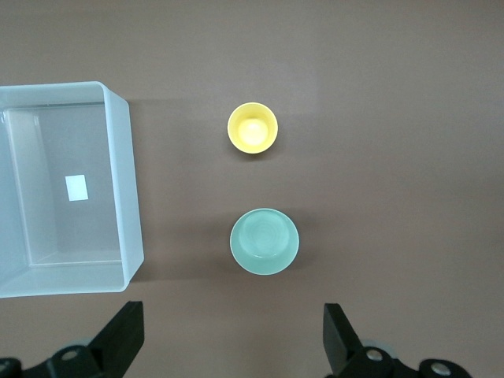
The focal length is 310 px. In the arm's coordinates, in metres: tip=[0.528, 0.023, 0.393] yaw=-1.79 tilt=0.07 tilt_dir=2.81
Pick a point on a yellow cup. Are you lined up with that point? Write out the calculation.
Yellow cup: at (252, 130)
Going straight down, the gripper lands at: (250, 191)
Error right in the picture ≈ 0.004 m
Error up in the picture ≈ 0.110 m
Picture right, in the arm's axes = (cos(yaw), sin(yaw)) = (cos(-1.79), sin(-1.79)) = (-0.217, -0.976)
Picture up, in the arm's axes = (-sin(yaw), cos(yaw)) = (0.976, -0.217)
Move = error right × picture right + error up × picture up = 0.004 × (-0.217, -0.976) + 0.110 × (0.976, -0.217) = (0.106, -0.028) m
Goal = tip + move = (0.528, 0.023) + (0.106, -0.028) = (0.634, -0.005) m
Length of the move = √(0.106² + (-0.028)²) = 0.110 m
Lined up (within 0.02 m)? 0.110 ≥ 0.02, so no
